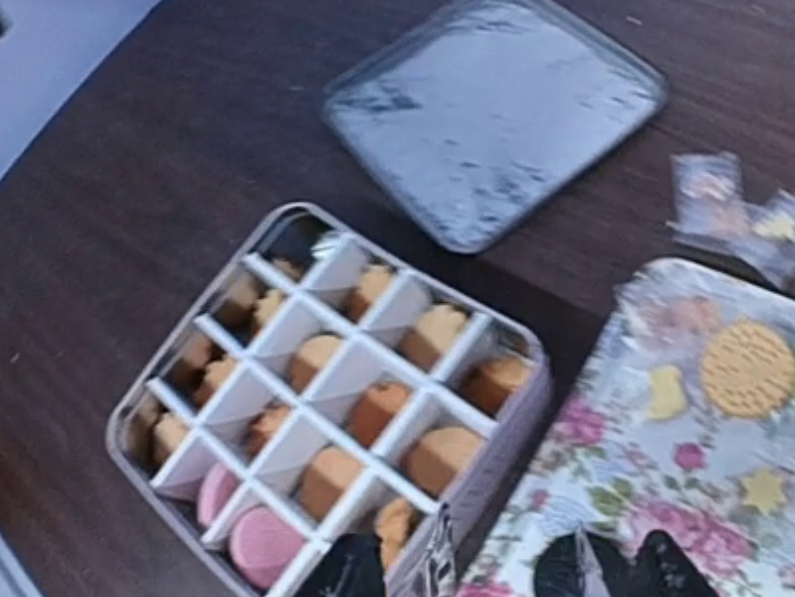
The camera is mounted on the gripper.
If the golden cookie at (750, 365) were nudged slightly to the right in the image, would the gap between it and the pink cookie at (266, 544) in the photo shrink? No
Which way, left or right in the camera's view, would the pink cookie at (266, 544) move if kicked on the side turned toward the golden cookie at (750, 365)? Left
